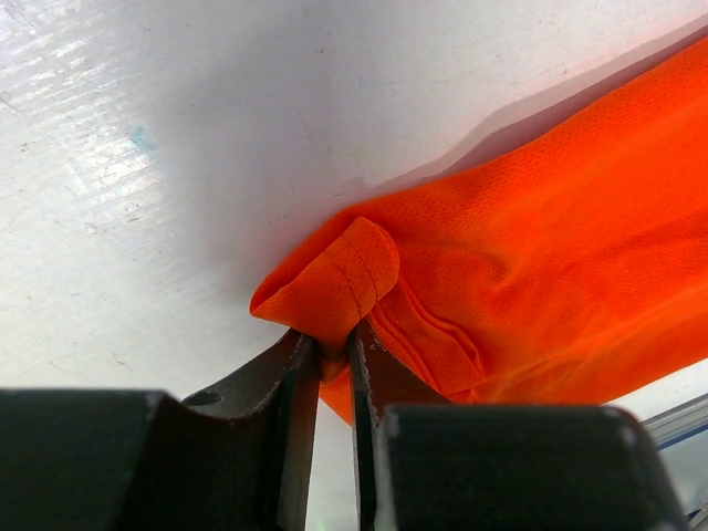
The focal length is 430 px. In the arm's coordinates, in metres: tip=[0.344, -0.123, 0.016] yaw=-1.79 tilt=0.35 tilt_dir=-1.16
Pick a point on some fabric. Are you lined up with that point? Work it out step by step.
Fabric: pixel (539, 276)
Spot straight below the gripper: (335, 319)
Gap right in the picture ≈ 0.082 m
Gap up in the picture ≈ 0.001 m
Picture right, in the arm's axes = (cos(yaw), sin(yaw)) = (cos(-1.79), sin(-1.79)) = (-0.217, -0.976)
Picture up, in the arm's axes = (-sin(yaw), cos(yaw)) = (0.976, -0.217)
Move = gap right · picture right + gap up · picture up = 0.082 · (-0.217, -0.976) + 0.001 · (0.976, -0.217) = (-0.017, -0.080) m
Goal = tip + move = (0.344, -0.123) + (-0.017, -0.080) = (0.327, -0.203) m
Length of the move = √((-0.017)² + (-0.080)²) = 0.082 m
Lined up (within 0.02 m)? 0.082 ≥ 0.02, so no
